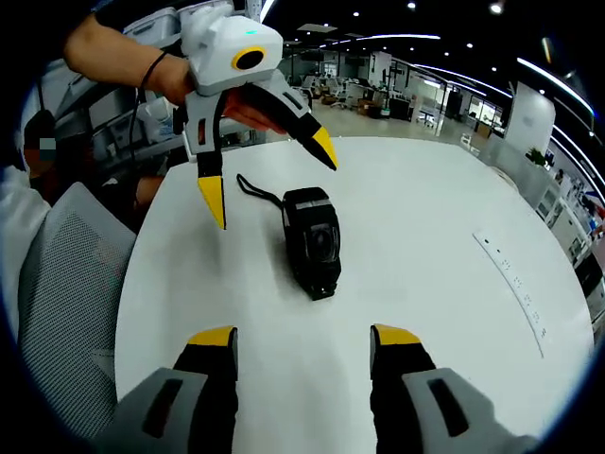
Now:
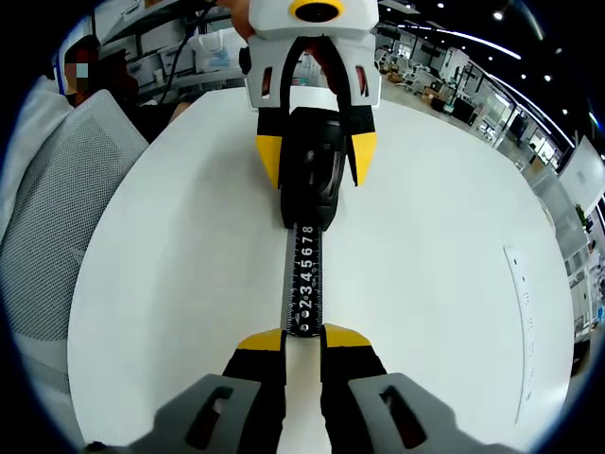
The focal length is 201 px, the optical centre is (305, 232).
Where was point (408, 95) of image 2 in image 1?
[345, 112]
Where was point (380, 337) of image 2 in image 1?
hidden
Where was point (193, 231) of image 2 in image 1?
[223, 310]
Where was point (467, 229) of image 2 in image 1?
[438, 230]
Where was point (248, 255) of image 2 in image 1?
[281, 316]
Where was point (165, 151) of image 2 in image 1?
[157, 238]
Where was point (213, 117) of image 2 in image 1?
[189, 195]
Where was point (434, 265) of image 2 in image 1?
[421, 271]
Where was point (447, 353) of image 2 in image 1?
[456, 329]
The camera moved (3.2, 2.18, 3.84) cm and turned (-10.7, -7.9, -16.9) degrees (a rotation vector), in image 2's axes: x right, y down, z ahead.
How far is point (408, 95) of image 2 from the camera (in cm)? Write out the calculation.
In image 1: (345, 112)
Lens distortion: too large to triangulate
Depth ≈ 304.7 cm
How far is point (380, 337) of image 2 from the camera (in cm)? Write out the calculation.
In image 1: hidden, so can't triangulate
Depth ≈ 13.1 cm
